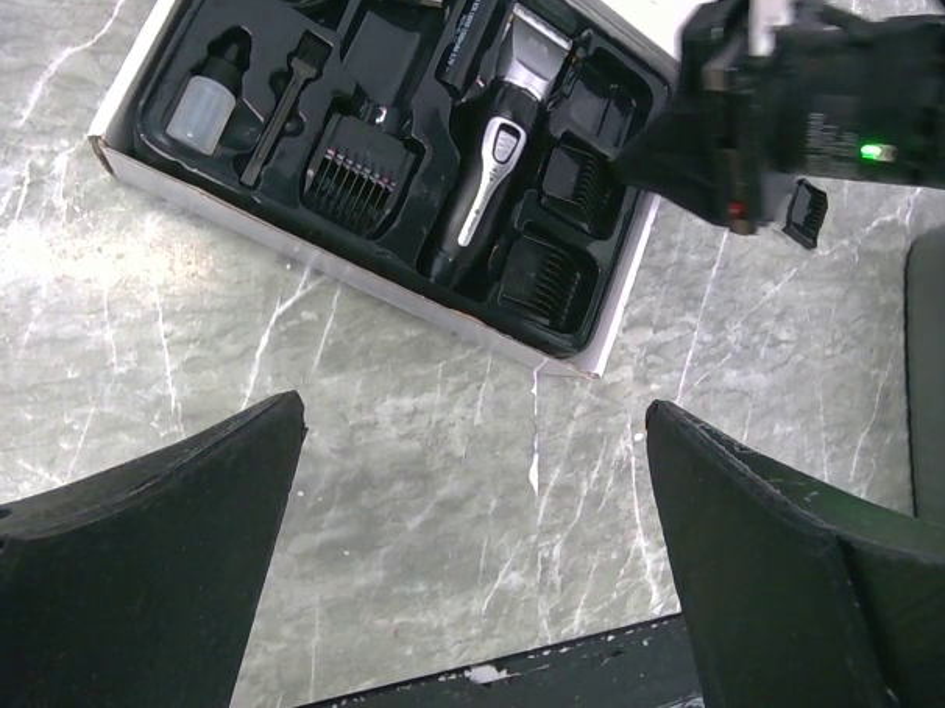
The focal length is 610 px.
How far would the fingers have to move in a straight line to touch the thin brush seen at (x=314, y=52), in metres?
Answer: My estimate: 0.231 metres.
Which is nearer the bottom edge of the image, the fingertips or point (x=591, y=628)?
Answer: Point (x=591, y=628) is closer to the bottom edge than the fingertips.
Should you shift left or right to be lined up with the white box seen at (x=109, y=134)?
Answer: Left.
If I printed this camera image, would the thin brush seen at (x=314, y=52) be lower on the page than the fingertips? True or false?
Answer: False.
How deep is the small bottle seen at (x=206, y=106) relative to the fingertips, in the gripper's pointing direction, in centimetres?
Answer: 17.1 centimetres forward.
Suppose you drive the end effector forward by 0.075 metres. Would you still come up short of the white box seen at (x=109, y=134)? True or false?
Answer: true
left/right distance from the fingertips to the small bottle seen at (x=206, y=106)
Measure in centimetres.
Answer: 12.7 centimetres to the left, approximately.
